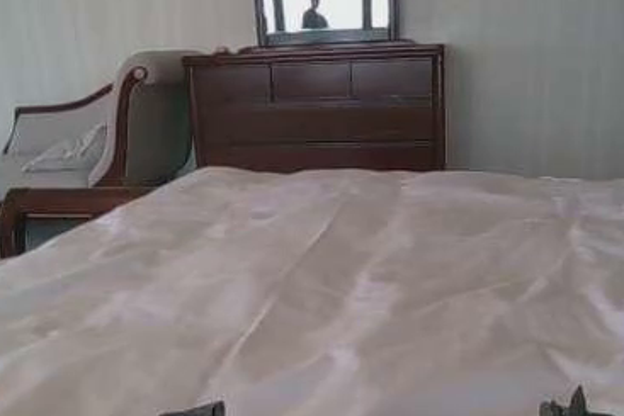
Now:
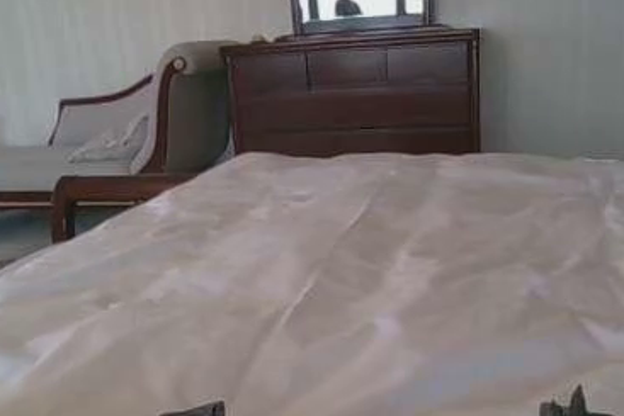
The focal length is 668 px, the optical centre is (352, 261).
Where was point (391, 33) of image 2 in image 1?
[357, 46]
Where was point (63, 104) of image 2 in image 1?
[19, 112]
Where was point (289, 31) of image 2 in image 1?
[254, 42]
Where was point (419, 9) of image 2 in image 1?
[384, 23]
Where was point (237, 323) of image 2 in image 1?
[185, 354]
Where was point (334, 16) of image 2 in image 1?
[300, 28]
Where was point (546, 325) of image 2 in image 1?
[512, 357]
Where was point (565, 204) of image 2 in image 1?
[530, 225]
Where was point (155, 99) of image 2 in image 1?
[114, 109]
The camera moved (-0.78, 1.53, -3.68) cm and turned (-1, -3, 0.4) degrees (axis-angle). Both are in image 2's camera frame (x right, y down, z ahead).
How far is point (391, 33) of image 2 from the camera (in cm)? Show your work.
Match in image 1: (357, 46)
Lens distortion: small
With the camera's turn undone = (357, 46) rotated by (1, 3, -0.4) degrees = (391, 33)
Shift in x = 391 - 391 = 0 px, too small to triangulate
Depth ≈ 294.2 cm
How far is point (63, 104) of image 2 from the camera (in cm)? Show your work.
Match in image 1: (19, 112)
Lens distortion: small
With the camera's turn undone = (19, 112) rotated by (1, 3, -0.4) degrees = (59, 106)
Shift in x = 59 - 63 = -4 px, too small to triangulate
Depth ≈ 368.3 cm
